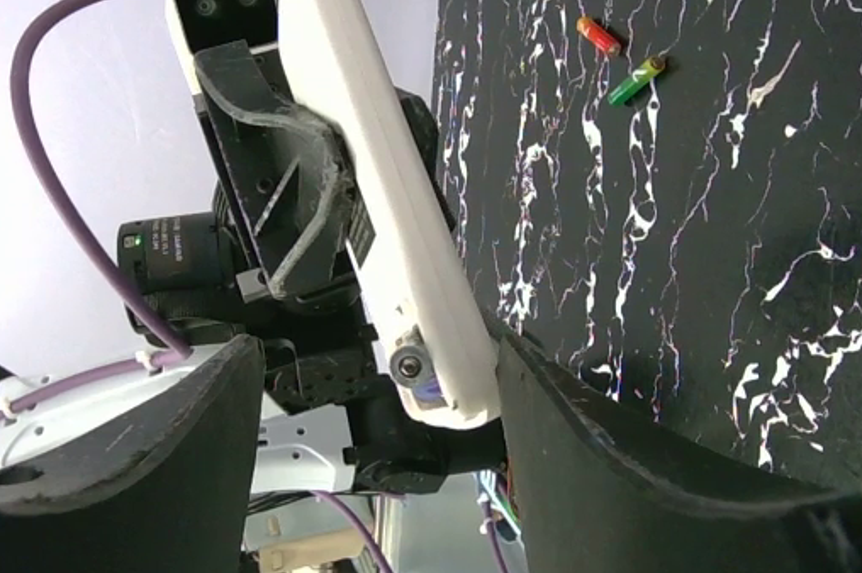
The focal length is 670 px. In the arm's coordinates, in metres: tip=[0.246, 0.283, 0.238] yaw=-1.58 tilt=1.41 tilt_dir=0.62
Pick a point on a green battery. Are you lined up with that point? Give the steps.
Green battery: at (640, 78)
Where the gripper would land if lowered vertically: (436, 349)
Error right in the image ≈ -0.184 m, ignoring height (the point only appears right of the landing spot because of the viewpoint)
Error up in the image ≈ 0.140 m
Image right, in the arm's axes = (cos(yaw), sin(yaw)) = (cos(-1.58), sin(-1.58)) = (-0.009, -1.000)
Image up, in the arm's axes = (-sin(yaw), cos(yaw)) = (1.000, -0.009)
Move = error right × image right + error up × image up = -0.184 × (-0.009, -1.000) + 0.140 × (1.000, -0.009) = (0.142, 0.183) m
Target = tip + move = (0.246, 0.283) + (0.142, 0.183) = (0.388, 0.466) m
Length of the move = √(0.142² + 0.183²) = 0.232 m
Lined up (within 0.02 m)? 0.232 ≥ 0.02, so no
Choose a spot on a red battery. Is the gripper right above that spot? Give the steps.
Red battery: at (591, 29)
Where the gripper would land if lowered vertically: (436, 349)
Error right in the image ≈ -0.228 m, ignoring height (the point only appears right of the landing spot because of the viewpoint)
Error up in the image ≈ 0.188 m
Image right, in the arm's axes = (cos(yaw), sin(yaw)) = (cos(-1.58), sin(-1.58)) = (-0.009, -1.000)
Image up, in the arm's axes = (-sin(yaw), cos(yaw)) = (1.000, -0.009)
Move = error right × image right + error up × image up = -0.228 × (-0.009, -1.000) + 0.188 × (1.000, -0.009) = (0.190, 0.226) m
Target = tip + move = (0.246, 0.283) + (0.190, 0.226) = (0.436, 0.509) m
Length of the move = √(0.190² + 0.226²) = 0.295 m
Lined up (within 0.02 m)? 0.295 ≥ 0.02, so no
